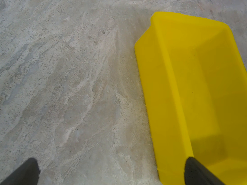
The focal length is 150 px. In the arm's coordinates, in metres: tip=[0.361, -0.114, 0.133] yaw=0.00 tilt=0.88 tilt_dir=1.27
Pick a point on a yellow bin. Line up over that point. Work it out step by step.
Yellow bin: pixel (161, 84)
Going straight down, the gripper lands at: (79, 152)
Offset right in the image ~ 0.095 m
Offset up in the image ~ 0.078 m
Image right, in the arm's axes = (cos(yaw), sin(yaw)) = (cos(0.00), sin(0.00)) = (1.000, 0.000)
Image up, in the arm's axes = (-sin(yaw), cos(yaw)) = (0.000, 1.000)
Move = offset right * image right + offset up * image up = 0.095 * (1.000, 0.000) + 0.078 * (0.000, 1.000) = (0.095, 0.078) m
Goal = tip + move = (0.361, -0.114) + (0.095, 0.078) = (0.456, -0.036) m
Length of the move = sqrt(0.095**2 + 0.078**2) = 0.123 m
Lined up before moving (within 0.02 m)? 0.123 >= 0.02, so no
